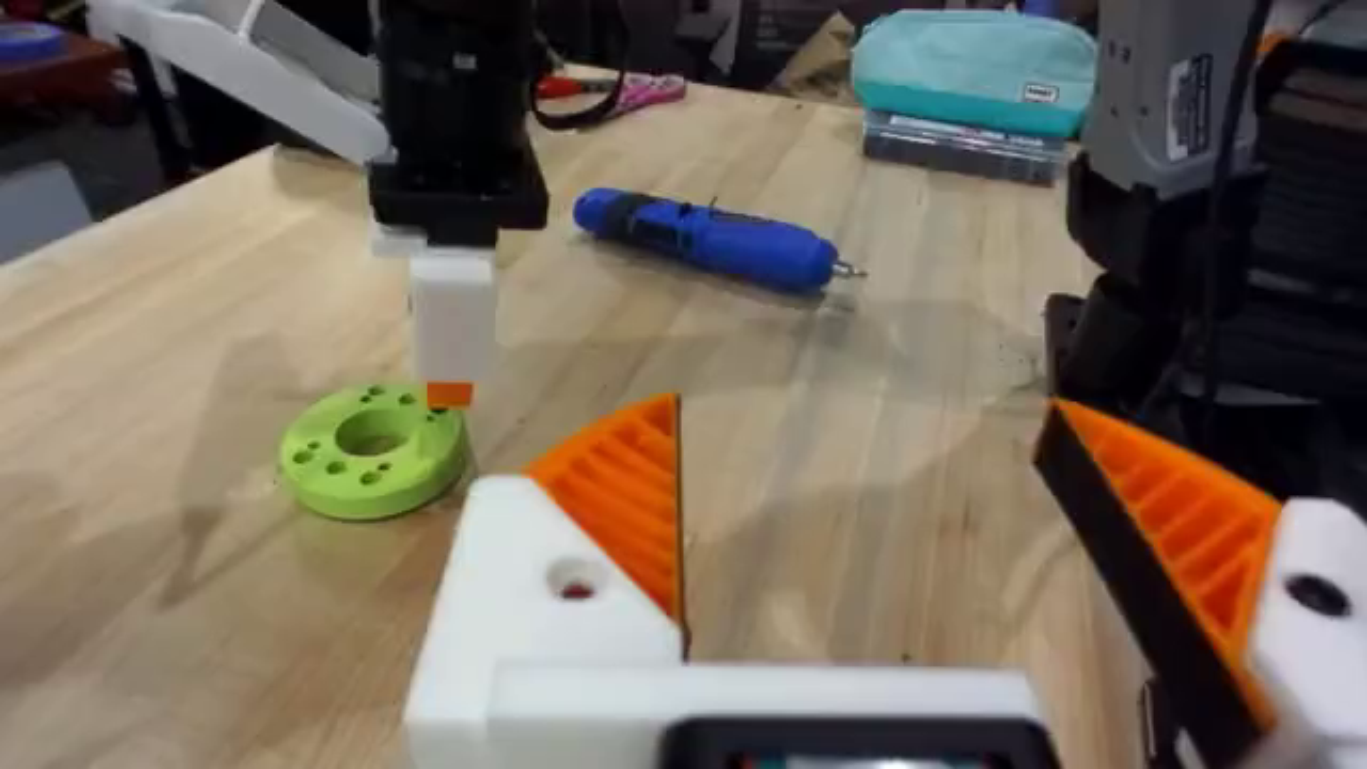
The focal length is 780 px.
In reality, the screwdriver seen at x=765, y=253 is 43 millimeters wide.
